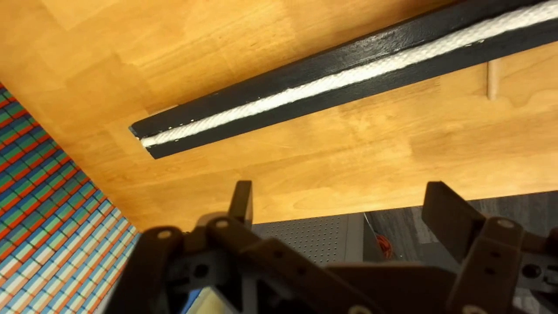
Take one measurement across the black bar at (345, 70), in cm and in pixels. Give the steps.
Physical size ≈ 6.7 cm
Edges: (338, 46), (354, 100)
Size in the image = √((354 − 338)² + (100 − 46)²) = 56 px
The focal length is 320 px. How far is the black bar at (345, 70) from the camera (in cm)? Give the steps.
Distance = focal length × physical size / size in the image = 320 × 6.7 / 56 = 38.3 cm
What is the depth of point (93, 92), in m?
0.549
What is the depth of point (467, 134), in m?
0.445
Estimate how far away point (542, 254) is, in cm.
11.0
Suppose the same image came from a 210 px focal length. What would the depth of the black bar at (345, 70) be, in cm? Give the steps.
Distance = focal length × physical size / size in the image = 210 × 6.7 / 56 = 25.1 cm
